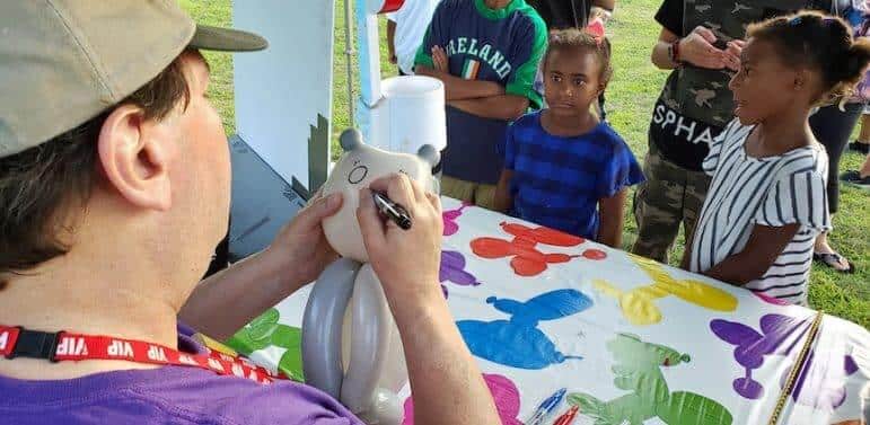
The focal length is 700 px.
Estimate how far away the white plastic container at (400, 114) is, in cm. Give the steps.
Edges: (369, 114), (445, 114)
Physical size ≈ 18.1 cm
Size in pixels = 445 - 369 = 76 px
Depth = focal length × physical size / size in pixels = 700 × 18.1 / 76 = 166.7 cm
